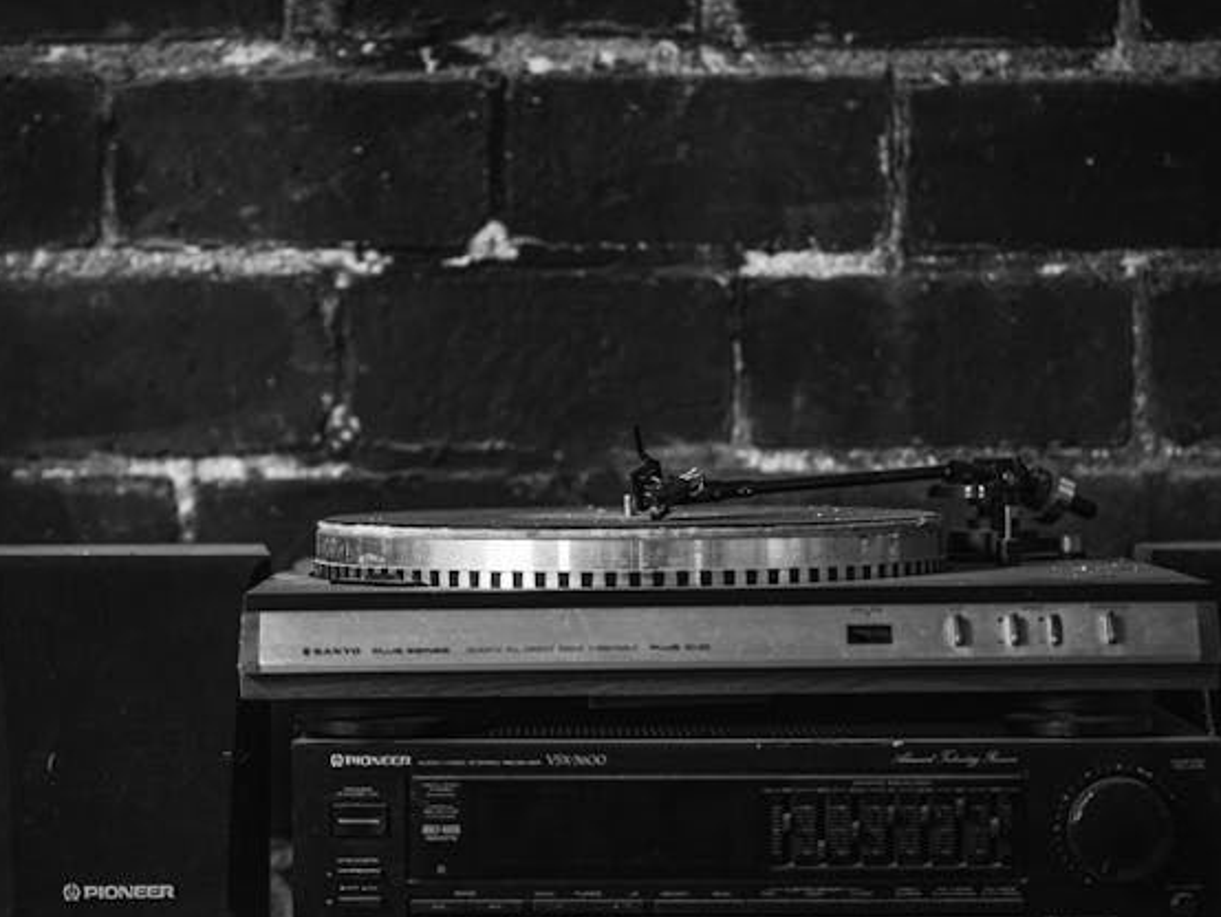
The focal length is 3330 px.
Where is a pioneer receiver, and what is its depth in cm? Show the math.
Position in the image: (757, 856)
Edge pixels: (300, 856), (1219, 856)
Size in the image = 1219 - 300 = 919 px
Real size ~ 42.9 cm
Distance = focal length * real size / size in the image = 3330 * 42.9 / 919 = 155.4 cm
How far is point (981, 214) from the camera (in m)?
1.91
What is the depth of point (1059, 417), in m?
1.91
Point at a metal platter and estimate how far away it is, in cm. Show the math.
Position in the image: (629, 545)
Edge pixels: (316, 549), (942, 545)
Size in the image = sqrt((942 - 316)**2 + (549 - 545)**2) = 626 px
Real size ~ 29.5 cm
Distance = focal length * real size / size in the image = 3330 * 29.5 / 626 = 156.9 cm
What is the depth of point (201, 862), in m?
1.72
